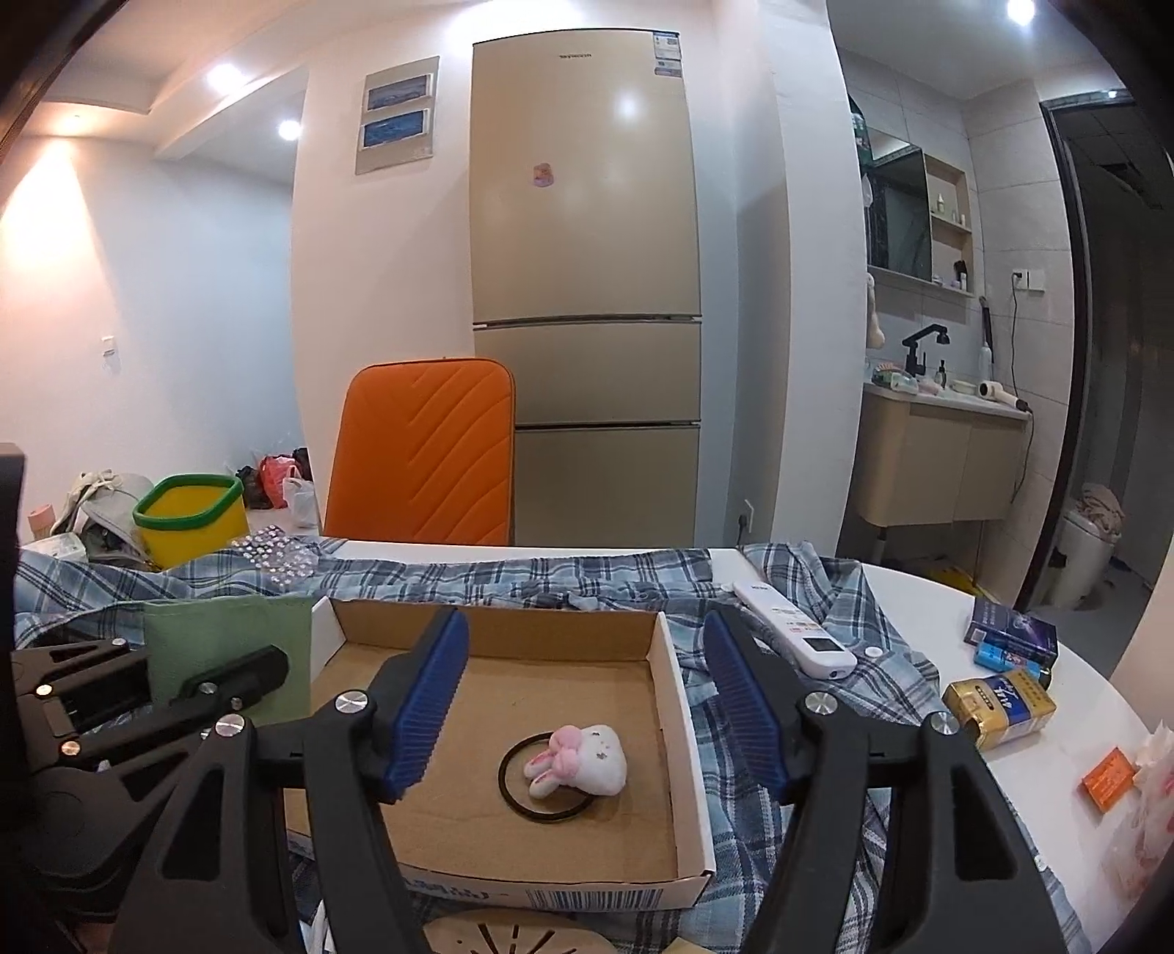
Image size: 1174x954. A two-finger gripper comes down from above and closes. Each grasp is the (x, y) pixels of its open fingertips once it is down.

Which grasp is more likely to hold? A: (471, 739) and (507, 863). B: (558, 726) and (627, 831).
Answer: B

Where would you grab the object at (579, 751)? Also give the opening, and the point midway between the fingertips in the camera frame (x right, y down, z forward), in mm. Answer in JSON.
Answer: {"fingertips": [[573, 720], [626, 834]], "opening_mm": 80, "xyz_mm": [5, 140, 196]}

